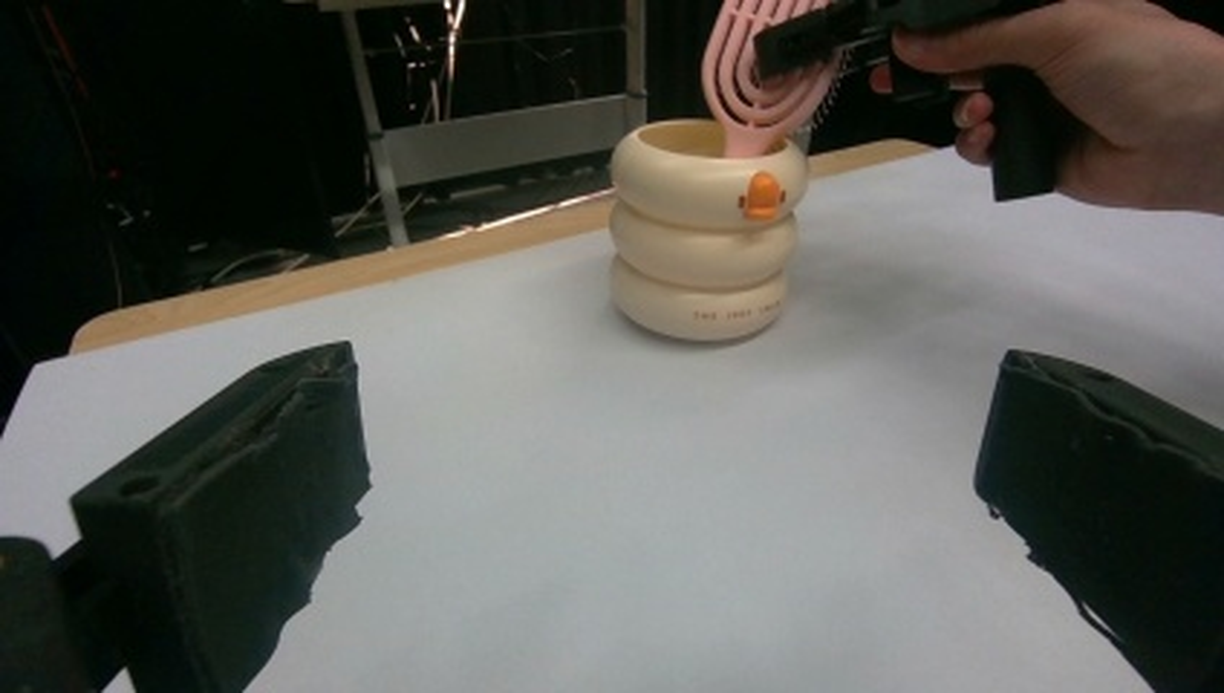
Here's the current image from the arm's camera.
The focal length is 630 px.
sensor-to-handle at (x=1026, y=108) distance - 274 mm
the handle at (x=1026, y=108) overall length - 54 mm
